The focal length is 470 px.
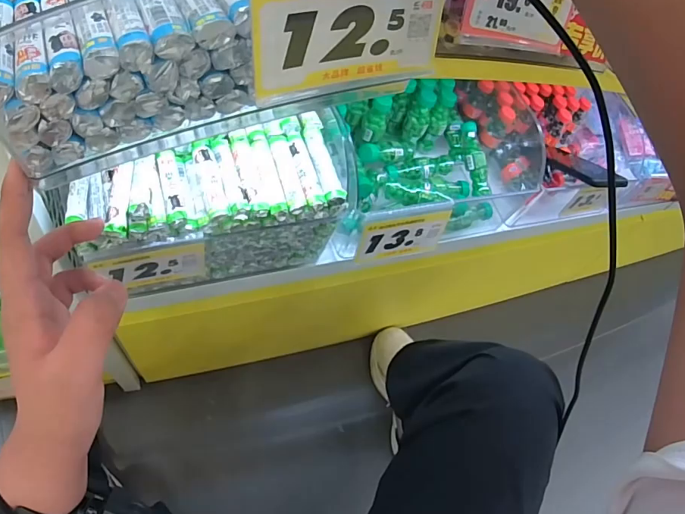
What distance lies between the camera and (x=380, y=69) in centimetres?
21.8

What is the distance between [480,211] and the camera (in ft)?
1.867

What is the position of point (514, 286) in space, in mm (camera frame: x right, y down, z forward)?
(396, 60, 1008)

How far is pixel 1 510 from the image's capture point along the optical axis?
0.581ft

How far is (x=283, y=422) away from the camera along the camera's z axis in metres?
0.794

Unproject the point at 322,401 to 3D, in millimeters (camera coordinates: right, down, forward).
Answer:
(-31, 266, 834)

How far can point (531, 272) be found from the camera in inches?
39.70

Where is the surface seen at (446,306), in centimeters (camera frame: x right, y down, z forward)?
(21.4, 9.6, 92.4)

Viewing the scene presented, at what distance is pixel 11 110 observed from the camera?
0.500ft

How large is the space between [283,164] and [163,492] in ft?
2.007

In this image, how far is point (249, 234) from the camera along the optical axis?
401mm

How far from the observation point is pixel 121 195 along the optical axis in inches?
13.12

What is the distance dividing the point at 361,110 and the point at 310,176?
18.7 cm

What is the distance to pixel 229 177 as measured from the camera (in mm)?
380
